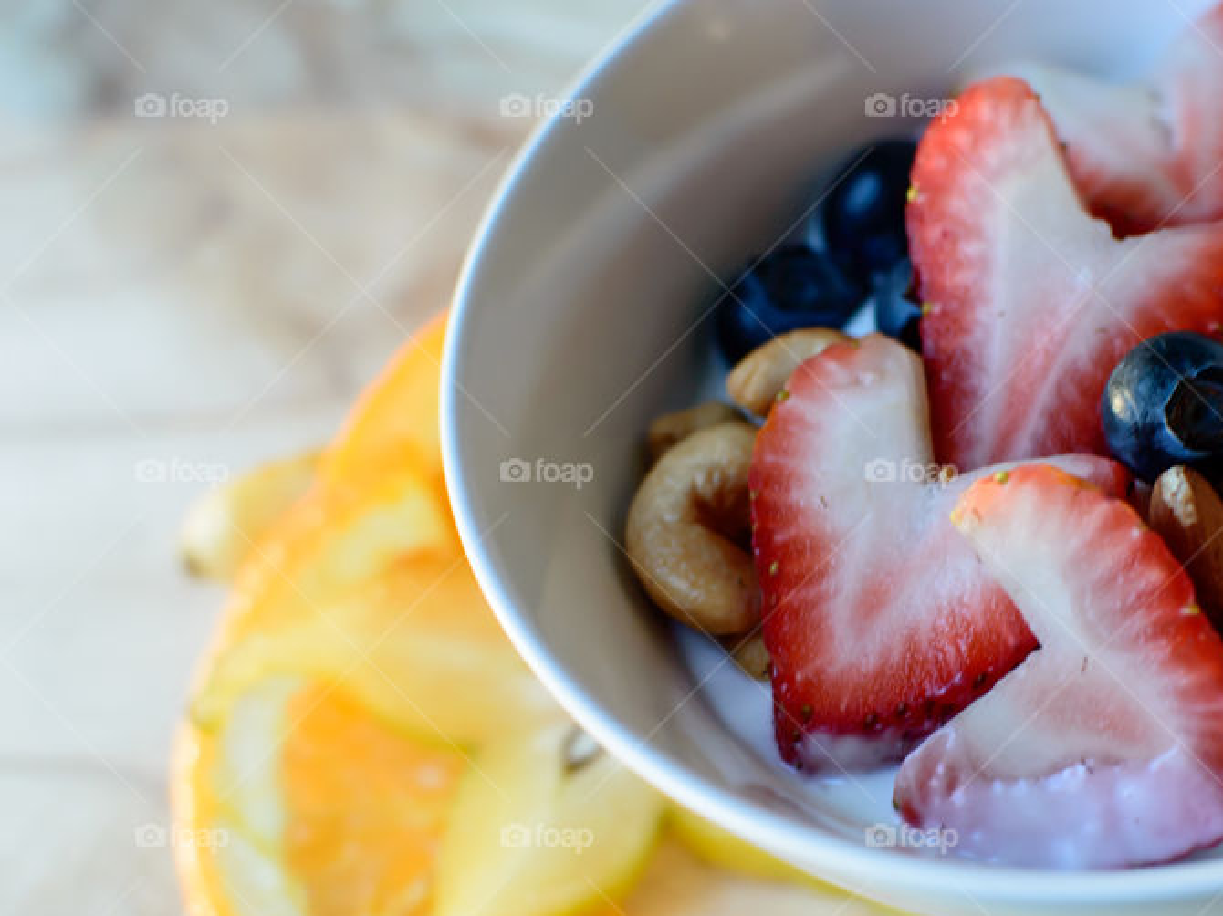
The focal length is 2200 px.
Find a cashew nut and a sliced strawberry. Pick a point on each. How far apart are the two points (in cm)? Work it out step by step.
Cashew nut: at (698, 531), depth ≈ 21.1 cm
Sliced strawberry: at (873, 562), depth ≈ 20.2 cm
Offset in the image plane ≈ 1.7 cm
Depth offset = 21.1 − 20.2 = 0.9 cm
Total distance = √(offset in the image plane² + depth offset²) = √(1.7² + 0.9²) = 1.9 cm
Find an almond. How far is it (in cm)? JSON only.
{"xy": [1200, 539], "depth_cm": 19.4}
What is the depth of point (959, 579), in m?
0.200
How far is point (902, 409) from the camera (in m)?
0.207
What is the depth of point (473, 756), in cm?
23.1
